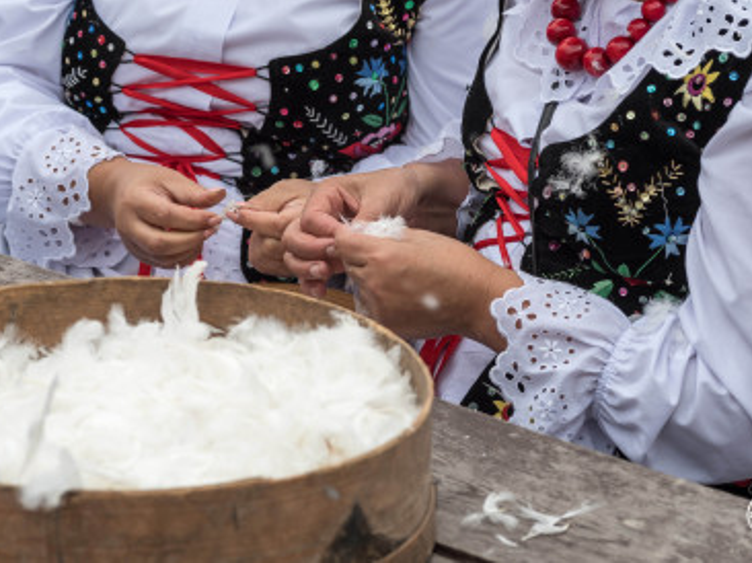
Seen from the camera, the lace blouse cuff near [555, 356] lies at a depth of 1.6 m.
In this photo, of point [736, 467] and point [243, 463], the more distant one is point [736, 467].
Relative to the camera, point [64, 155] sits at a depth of 2.0 m.
